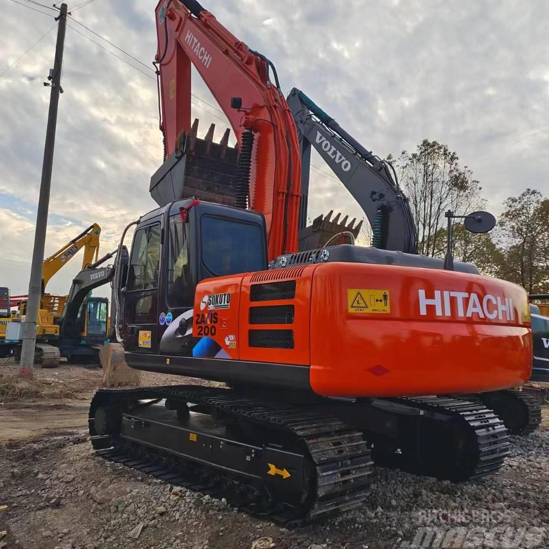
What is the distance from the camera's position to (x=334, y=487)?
3201mm

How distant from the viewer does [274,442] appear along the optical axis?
3766 mm

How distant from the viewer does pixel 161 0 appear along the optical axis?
8.28 m

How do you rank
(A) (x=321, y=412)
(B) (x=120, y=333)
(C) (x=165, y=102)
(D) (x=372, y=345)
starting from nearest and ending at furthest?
(D) (x=372, y=345) < (A) (x=321, y=412) < (B) (x=120, y=333) < (C) (x=165, y=102)

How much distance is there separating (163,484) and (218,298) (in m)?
1.79

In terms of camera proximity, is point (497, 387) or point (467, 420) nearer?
point (497, 387)

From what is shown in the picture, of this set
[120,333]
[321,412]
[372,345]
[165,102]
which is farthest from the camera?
[165,102]

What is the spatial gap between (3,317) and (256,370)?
60.4 ft

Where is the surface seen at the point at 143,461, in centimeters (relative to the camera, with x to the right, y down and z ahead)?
(-129, 185, 504)

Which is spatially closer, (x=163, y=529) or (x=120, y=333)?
(x=163, y=529)

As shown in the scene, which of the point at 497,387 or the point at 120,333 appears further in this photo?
the point at 120,333

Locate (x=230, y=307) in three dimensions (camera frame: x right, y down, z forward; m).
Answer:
(-0.33, 0.25, 3.85)

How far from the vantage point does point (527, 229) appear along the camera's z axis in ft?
81.3

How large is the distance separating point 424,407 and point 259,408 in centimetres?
150

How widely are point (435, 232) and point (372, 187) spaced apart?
36.1ft

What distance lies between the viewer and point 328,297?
3.12m

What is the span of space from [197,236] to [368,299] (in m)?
1.79

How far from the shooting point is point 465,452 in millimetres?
4492

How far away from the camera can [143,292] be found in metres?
4.85

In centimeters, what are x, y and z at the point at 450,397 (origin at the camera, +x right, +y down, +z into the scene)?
(181, 126, 524)

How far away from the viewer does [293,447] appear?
3.52 meters

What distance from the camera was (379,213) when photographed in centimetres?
824

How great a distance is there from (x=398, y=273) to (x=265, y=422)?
1.43 metres
